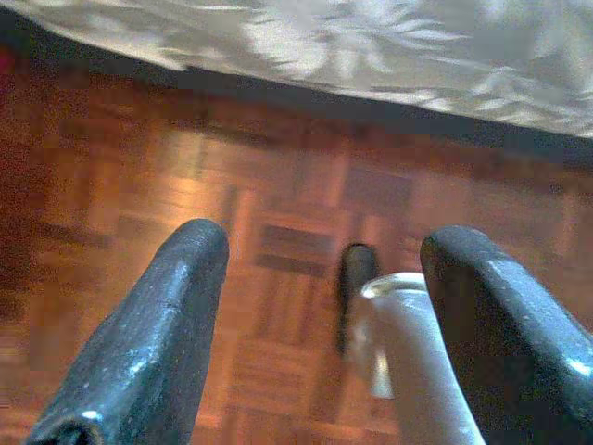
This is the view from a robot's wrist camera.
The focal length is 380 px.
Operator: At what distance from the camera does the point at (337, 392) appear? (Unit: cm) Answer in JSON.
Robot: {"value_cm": 67.1}
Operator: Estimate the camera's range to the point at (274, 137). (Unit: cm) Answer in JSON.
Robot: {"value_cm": 65.8}
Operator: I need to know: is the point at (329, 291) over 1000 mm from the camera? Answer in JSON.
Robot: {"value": false}
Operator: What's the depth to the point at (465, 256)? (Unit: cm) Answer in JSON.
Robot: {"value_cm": 8.1}
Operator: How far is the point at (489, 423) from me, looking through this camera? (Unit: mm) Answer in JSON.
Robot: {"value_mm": 70}
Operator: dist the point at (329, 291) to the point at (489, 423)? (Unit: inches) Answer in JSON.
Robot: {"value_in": 23.7}
